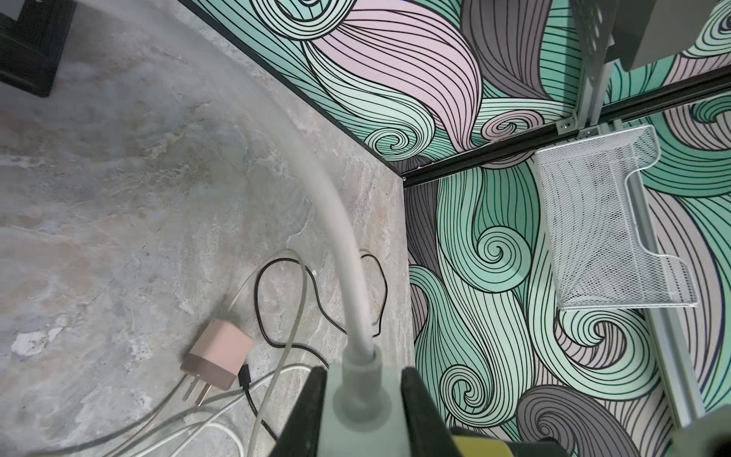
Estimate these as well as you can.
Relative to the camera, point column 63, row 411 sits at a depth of 17cm.
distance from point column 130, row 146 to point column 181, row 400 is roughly 21cm
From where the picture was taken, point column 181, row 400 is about 22cm away.
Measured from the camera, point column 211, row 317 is 25cm away.
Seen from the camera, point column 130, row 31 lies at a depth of 23cm.
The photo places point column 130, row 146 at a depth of 22cm.
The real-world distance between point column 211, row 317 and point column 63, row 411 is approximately 10cm.
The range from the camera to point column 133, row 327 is 20cm.
